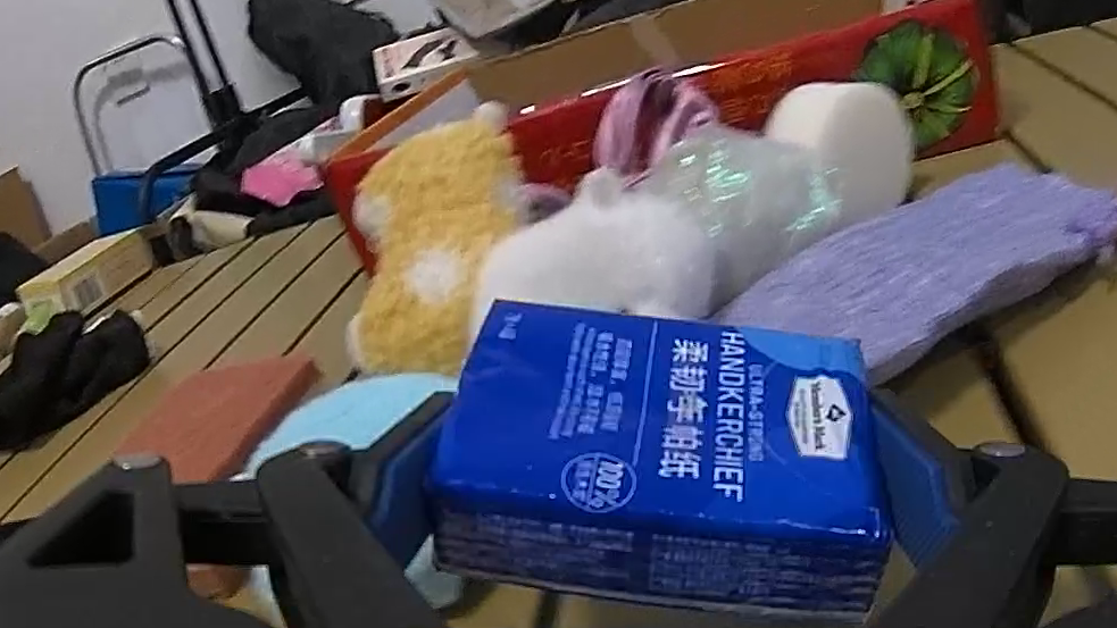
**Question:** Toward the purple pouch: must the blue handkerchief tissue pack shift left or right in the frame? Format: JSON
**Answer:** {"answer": "right"}

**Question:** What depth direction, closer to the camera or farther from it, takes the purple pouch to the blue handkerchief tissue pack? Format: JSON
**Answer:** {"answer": "closer"}

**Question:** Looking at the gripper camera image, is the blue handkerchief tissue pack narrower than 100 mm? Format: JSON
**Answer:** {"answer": true}

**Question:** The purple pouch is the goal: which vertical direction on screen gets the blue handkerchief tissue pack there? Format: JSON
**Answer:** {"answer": "up"}

